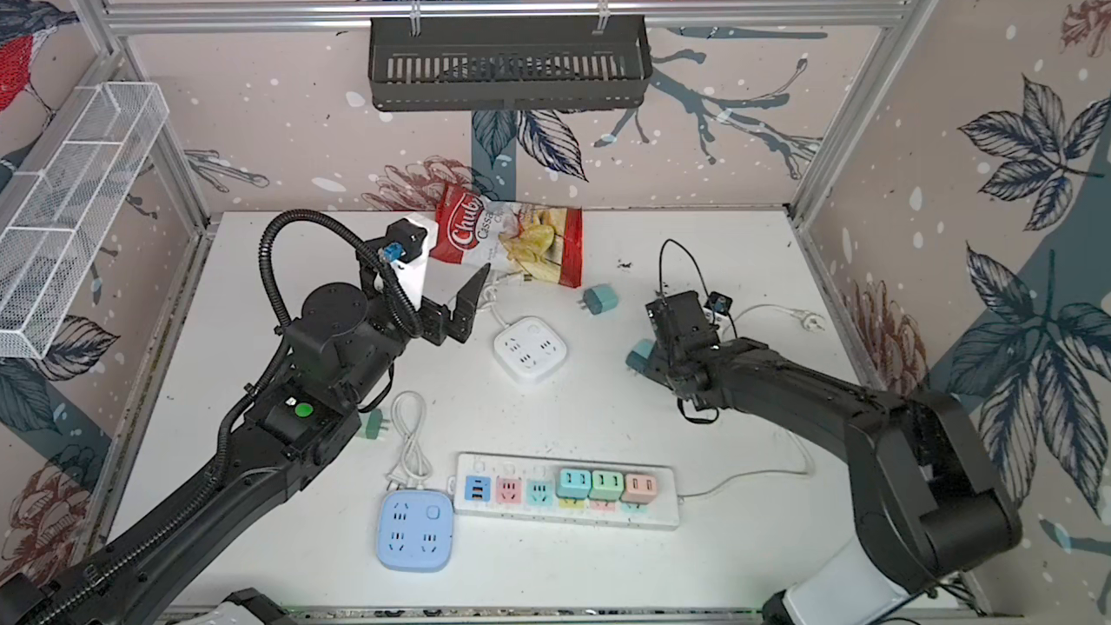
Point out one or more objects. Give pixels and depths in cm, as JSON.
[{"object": "green charger plug", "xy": [606, 486], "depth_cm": 81.9}, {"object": "pink charger plug", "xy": [640, 488], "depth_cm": 81.8}, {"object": "blue strip coiled cable", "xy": [415, 464], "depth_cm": 90.3}]
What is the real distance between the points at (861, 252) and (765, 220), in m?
0.173
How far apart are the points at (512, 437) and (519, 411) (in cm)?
4.3
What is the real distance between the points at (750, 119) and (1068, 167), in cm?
49.4
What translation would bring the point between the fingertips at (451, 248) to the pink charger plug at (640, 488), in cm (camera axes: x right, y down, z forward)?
24.3, 30.7, 10.6
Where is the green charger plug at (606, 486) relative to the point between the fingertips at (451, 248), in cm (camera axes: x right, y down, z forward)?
19.9, 30.5, 10.7
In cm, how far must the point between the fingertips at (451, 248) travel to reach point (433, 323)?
10.7
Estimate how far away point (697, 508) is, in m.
0.863
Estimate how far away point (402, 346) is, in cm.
63.0
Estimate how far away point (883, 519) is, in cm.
47.0
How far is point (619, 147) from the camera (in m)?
1.171
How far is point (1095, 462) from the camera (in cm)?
66.7
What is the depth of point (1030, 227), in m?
0.729
